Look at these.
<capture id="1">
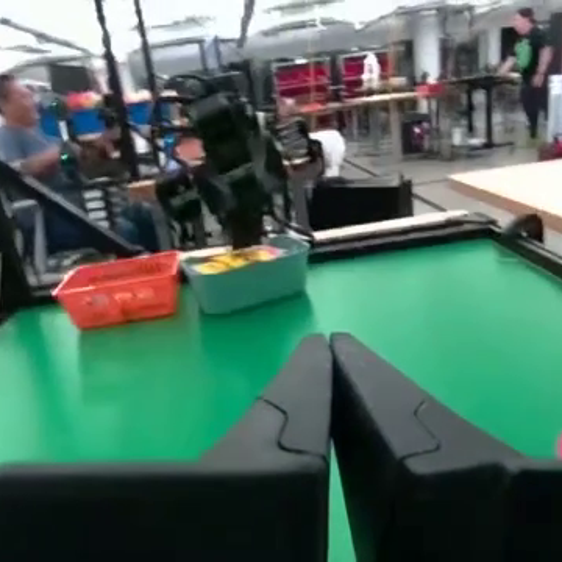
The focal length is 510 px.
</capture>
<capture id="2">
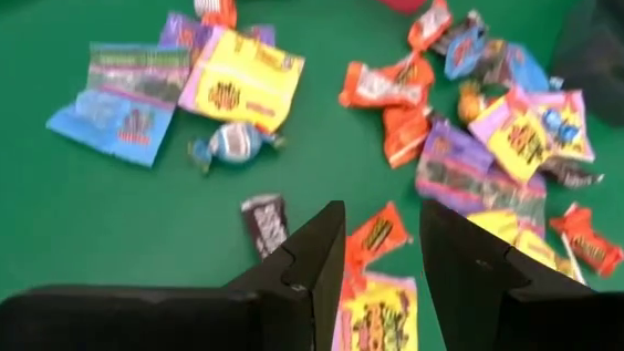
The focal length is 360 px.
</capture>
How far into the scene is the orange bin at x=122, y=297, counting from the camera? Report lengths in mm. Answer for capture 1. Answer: 687
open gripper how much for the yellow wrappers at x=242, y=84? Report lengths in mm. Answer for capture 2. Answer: 79
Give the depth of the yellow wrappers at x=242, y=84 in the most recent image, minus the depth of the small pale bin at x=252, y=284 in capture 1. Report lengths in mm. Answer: -382
